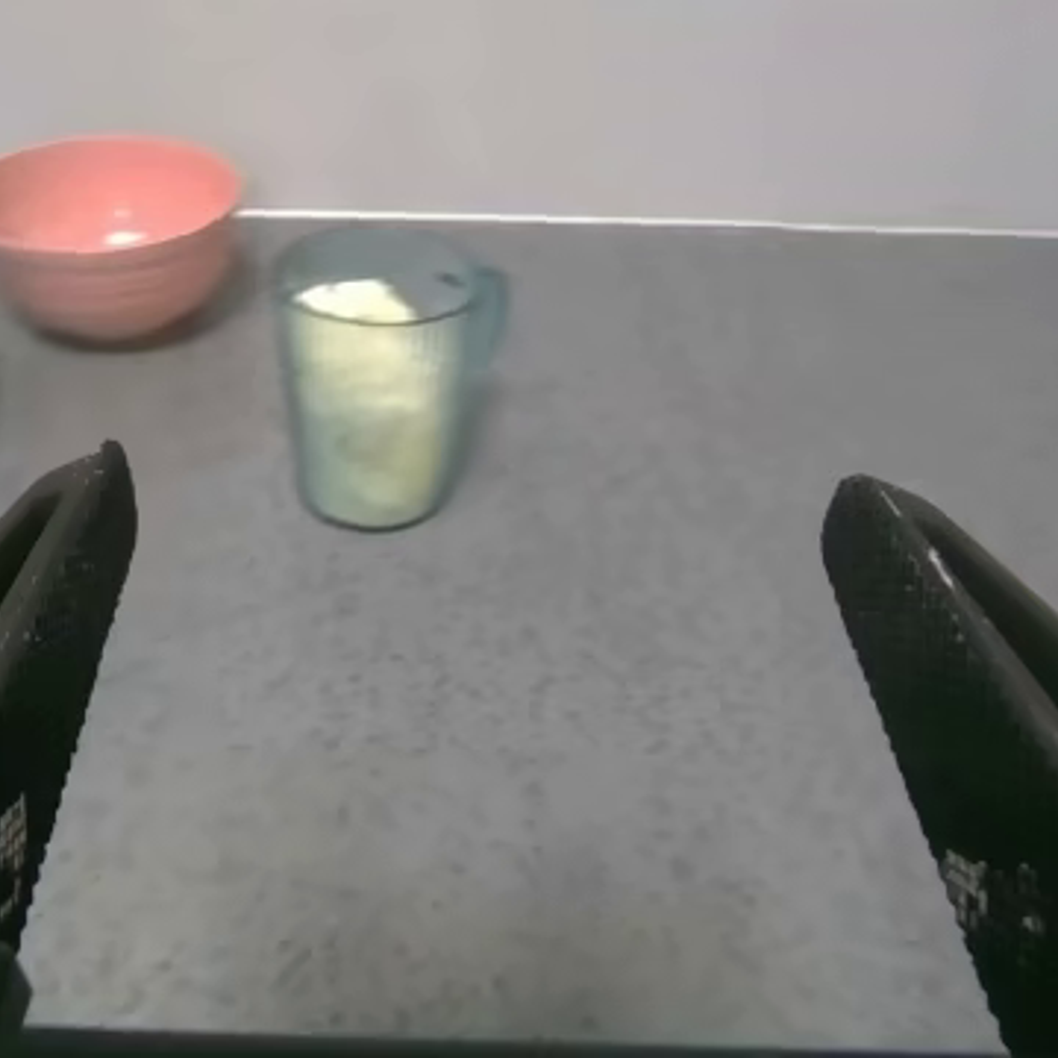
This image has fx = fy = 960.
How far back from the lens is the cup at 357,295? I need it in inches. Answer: approximately 16.4 inches
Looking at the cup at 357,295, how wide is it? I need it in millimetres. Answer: approximately 78 millimetres
